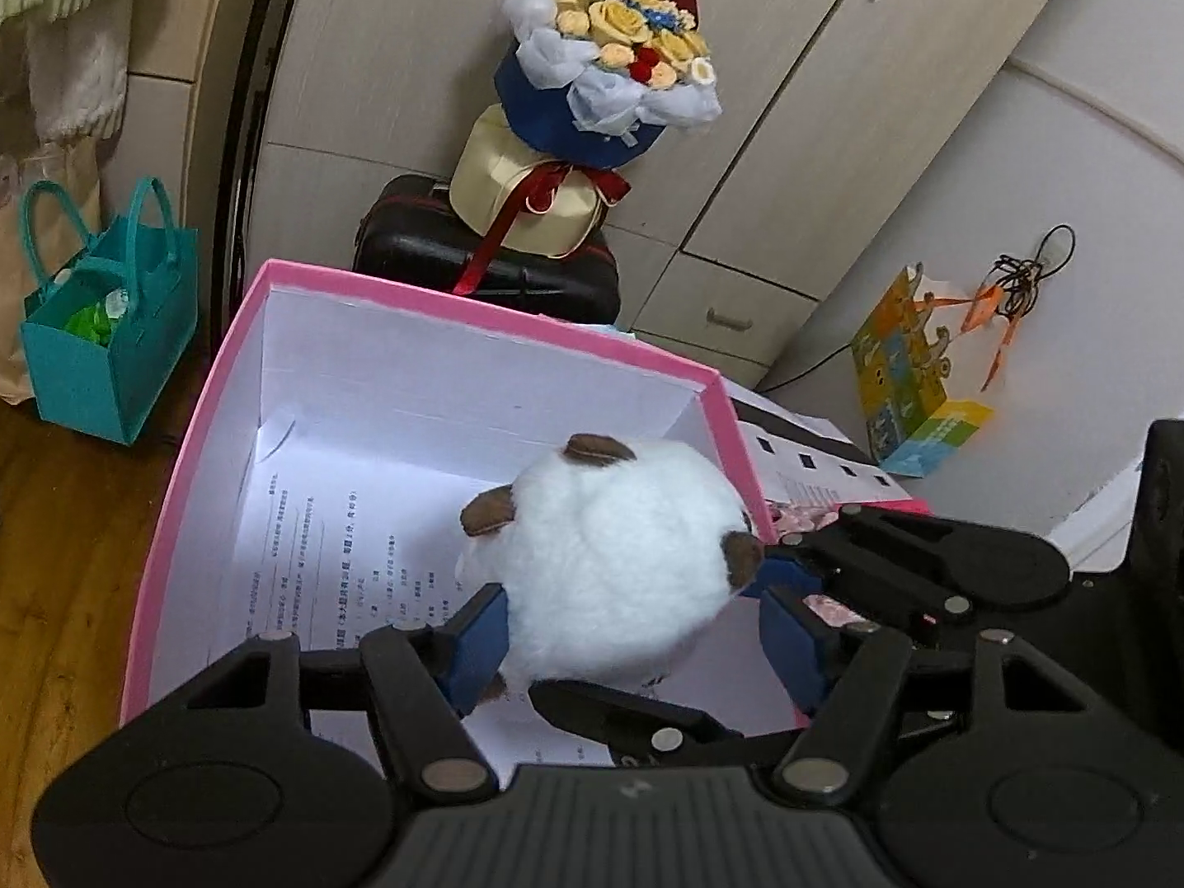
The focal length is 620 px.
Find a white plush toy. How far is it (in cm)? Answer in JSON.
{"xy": [617, 549], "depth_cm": 14.4}
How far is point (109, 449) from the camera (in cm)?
78.8
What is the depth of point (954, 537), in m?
0.175
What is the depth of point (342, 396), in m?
0.256
